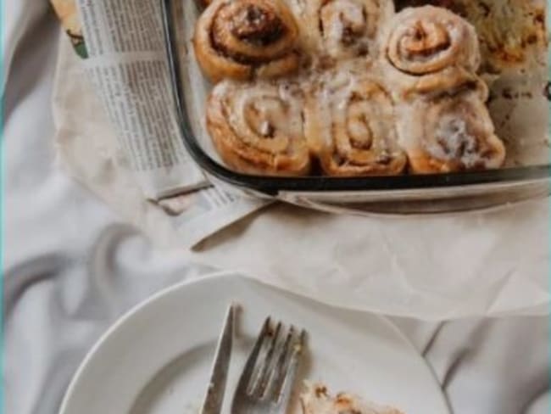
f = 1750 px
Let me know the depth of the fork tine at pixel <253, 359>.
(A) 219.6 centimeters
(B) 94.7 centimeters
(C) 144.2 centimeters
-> (B)
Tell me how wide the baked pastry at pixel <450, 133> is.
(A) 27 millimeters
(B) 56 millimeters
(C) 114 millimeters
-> (B)
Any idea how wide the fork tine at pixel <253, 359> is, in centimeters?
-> 0.4 centimeters
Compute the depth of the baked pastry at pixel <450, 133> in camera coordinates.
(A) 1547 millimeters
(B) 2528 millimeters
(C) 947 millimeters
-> (C)
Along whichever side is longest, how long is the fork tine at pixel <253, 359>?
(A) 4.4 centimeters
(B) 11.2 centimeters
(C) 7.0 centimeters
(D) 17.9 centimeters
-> (A)
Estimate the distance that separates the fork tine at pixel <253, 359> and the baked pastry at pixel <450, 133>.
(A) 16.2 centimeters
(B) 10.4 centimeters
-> (A)
